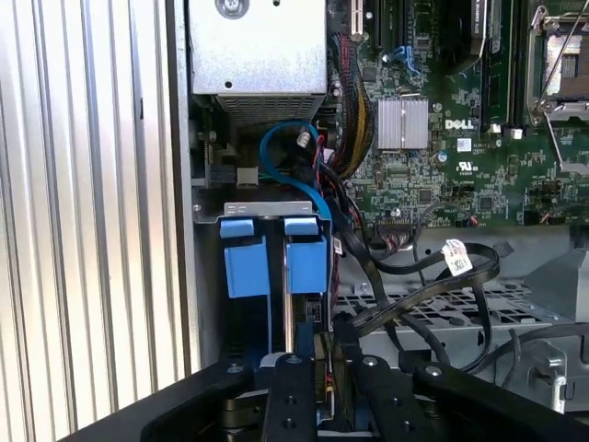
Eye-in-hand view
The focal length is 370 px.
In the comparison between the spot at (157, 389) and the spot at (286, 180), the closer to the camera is the spot at (286, 180).
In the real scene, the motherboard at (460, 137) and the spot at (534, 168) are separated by 7.7cm, point to point.
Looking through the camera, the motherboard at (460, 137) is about 32.1cm away.
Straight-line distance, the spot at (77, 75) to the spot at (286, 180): 22.5cm.
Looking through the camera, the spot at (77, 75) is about 31.7cm away.
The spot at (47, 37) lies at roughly 31.2cm from the camera.
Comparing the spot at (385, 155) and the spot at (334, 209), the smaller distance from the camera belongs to the spot at (334, 209).
